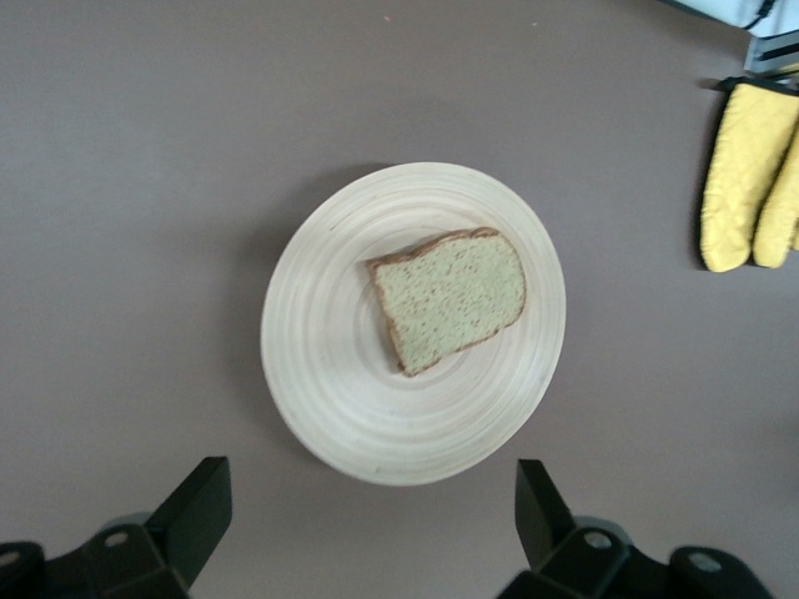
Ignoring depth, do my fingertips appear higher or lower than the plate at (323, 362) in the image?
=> lower
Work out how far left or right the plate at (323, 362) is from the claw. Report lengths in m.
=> 0.062 left
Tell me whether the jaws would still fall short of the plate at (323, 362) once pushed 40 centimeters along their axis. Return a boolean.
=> false
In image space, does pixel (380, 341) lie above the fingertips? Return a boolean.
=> true
